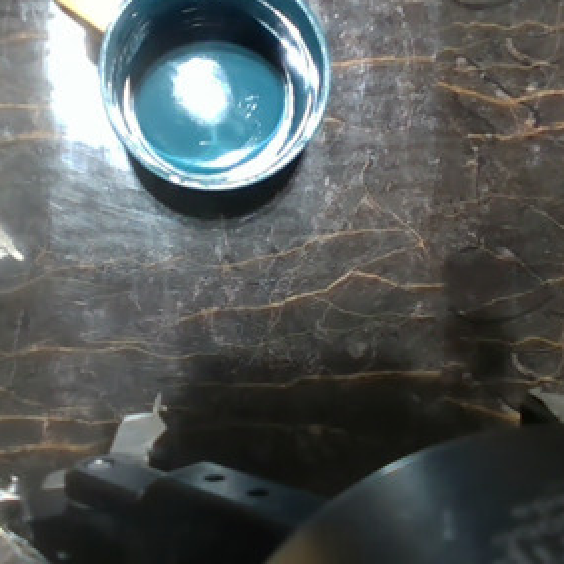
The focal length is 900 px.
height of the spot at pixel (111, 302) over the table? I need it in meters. 0.000 m
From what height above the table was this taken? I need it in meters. 0.423 m
